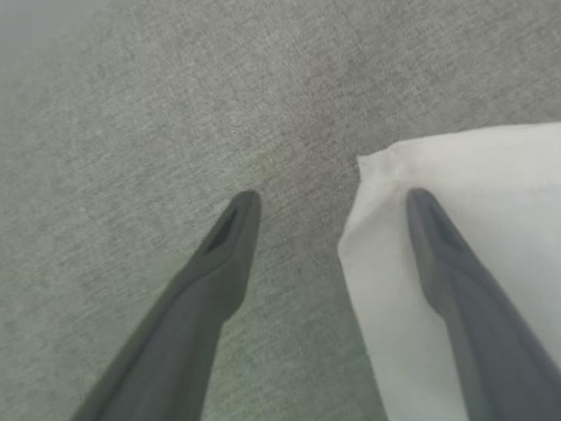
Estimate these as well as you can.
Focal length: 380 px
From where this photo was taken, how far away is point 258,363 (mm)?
109 mm
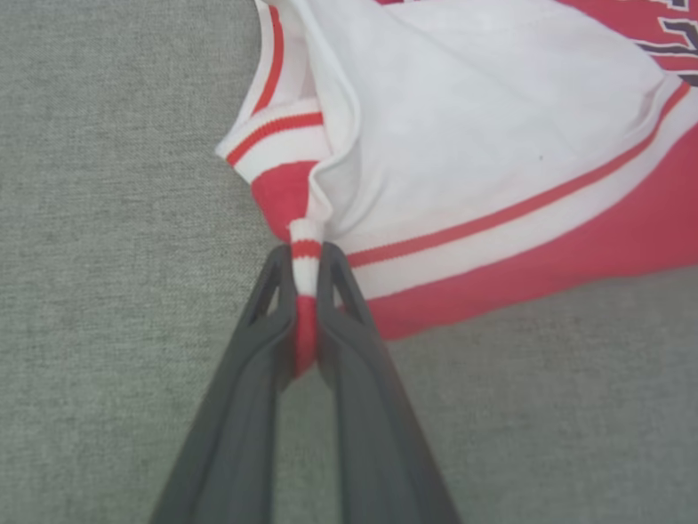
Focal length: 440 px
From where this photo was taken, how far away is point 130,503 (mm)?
127 mm
